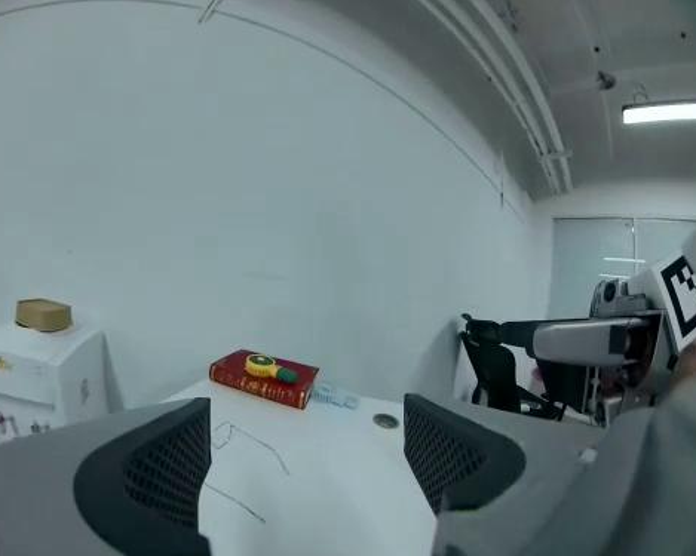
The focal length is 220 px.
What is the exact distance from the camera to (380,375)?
112.2 centimetres

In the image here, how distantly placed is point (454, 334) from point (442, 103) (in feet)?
5.522

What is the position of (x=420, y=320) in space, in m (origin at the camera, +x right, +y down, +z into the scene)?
(0.424, 0.246, 1.279)

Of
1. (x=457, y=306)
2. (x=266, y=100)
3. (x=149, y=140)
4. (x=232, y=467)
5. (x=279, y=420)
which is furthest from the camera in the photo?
(x=457, y=306)

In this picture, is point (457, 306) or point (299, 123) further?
point (457, 306)

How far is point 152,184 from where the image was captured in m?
0.514

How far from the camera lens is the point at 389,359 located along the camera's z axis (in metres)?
1.149

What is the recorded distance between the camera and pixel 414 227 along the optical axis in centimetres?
119.9

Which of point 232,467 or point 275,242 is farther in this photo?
point 275,242

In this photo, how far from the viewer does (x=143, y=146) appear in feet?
1.574

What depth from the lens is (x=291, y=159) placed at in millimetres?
782

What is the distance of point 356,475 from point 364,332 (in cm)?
72.4

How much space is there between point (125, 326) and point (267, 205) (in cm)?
63.1

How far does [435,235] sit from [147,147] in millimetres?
1420

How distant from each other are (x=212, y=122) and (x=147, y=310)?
2.221 feet

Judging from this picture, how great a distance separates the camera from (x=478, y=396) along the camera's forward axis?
56.58 inches

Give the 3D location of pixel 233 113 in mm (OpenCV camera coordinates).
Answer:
(-389, -604, 641)

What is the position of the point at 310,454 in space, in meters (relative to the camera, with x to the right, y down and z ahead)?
(-0.059, 0.330, 0.347)

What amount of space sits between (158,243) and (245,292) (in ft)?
1.081

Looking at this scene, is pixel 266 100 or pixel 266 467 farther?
pixel 266 100

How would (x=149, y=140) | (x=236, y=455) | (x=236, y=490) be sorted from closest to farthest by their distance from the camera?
(x=236, y=490) → (x=236, y=455) → (x=149, y=140)

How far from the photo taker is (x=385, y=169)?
105.9 cm

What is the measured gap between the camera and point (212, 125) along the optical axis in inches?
23.83
